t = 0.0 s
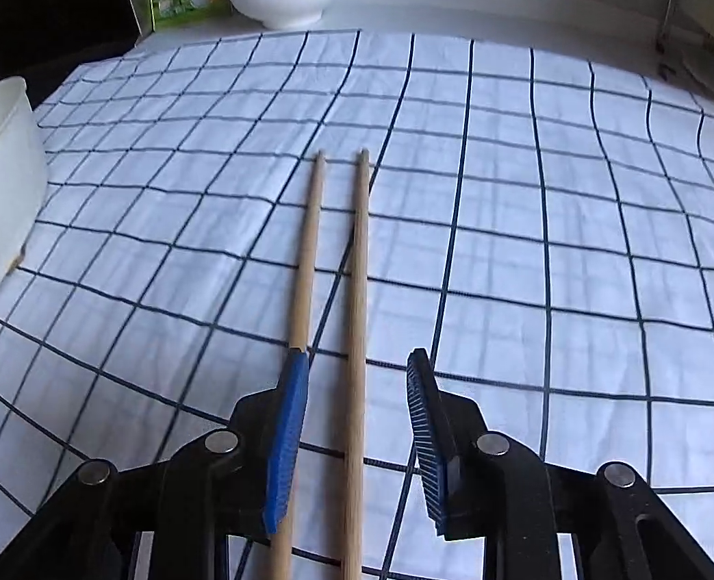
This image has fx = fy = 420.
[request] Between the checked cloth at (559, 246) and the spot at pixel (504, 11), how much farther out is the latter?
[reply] 19.9 cm
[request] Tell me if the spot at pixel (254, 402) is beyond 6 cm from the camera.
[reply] Yes
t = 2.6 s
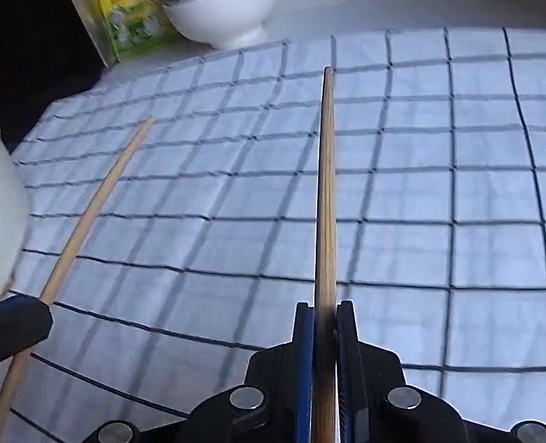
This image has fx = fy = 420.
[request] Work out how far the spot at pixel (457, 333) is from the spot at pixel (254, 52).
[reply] 30.8 cm
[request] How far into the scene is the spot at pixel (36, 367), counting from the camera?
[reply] 21.7 cm
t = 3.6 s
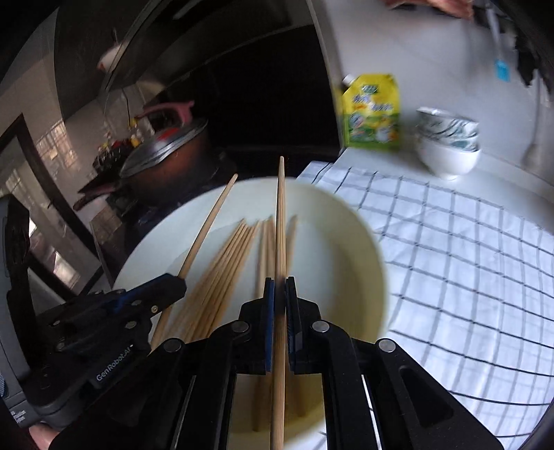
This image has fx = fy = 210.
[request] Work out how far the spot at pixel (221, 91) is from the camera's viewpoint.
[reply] 46.8 cm
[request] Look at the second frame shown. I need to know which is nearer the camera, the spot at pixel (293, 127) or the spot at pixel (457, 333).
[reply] The spot at pixel (457, 333)
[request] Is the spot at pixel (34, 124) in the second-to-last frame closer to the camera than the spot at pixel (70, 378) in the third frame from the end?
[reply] No
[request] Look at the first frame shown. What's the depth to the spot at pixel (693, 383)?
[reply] 13.8 cm
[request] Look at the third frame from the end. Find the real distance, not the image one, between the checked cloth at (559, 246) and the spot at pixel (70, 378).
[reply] 24.6 cm
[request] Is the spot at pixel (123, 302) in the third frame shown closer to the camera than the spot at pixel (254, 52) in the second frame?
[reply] Yes
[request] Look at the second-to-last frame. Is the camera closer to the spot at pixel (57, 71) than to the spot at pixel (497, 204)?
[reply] No
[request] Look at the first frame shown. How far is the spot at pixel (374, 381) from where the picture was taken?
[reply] 15.9 cm
